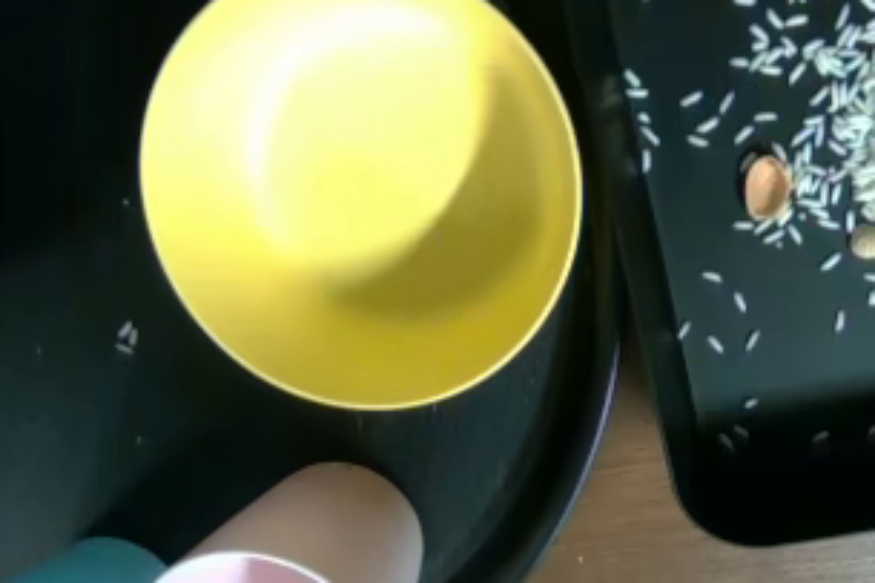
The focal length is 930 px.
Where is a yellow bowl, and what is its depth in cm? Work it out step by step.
Pixel: (357, 156)
Edges: (197, 17), (524, 344)
Size in the image = √((524 − 197)² + (344 − 17)²) = 462 px
Actual size ≈ 12.9 cm
Depth = focal length × actual size / size in the image = 930 × 12.9 / 462 = 26.0 cm
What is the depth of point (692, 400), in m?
0.304
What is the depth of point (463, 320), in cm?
28.5
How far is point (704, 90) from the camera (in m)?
0.271
